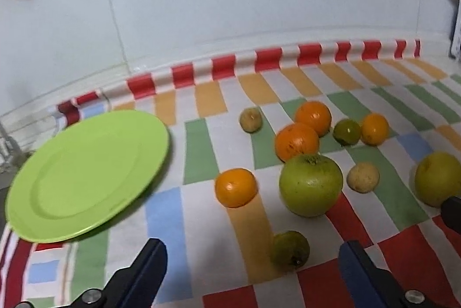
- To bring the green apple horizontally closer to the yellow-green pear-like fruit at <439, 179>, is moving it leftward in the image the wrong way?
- Yes
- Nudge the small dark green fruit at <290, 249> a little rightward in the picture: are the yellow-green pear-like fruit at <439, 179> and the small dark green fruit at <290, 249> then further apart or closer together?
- Closer together
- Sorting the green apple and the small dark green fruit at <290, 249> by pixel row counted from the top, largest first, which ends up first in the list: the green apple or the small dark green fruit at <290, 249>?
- The small dark green fruit
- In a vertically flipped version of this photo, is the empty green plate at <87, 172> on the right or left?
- Left
